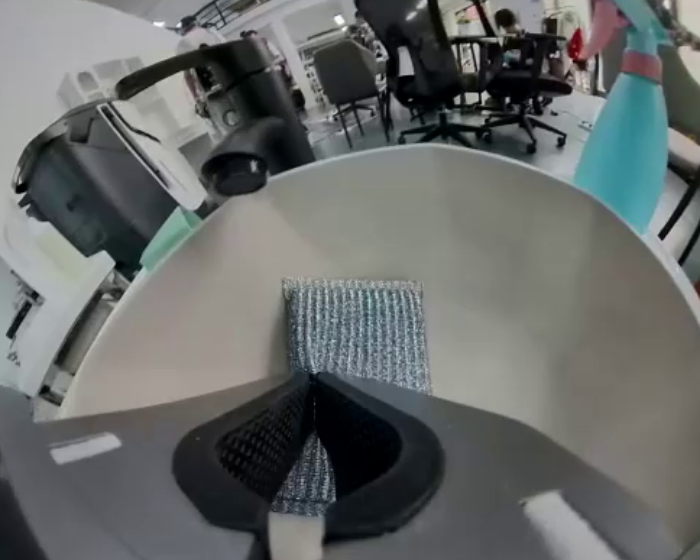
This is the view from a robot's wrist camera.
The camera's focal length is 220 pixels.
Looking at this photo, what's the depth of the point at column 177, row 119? 174.1cm
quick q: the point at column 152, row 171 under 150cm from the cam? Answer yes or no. yes
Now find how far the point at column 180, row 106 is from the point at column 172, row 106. 14.5cm
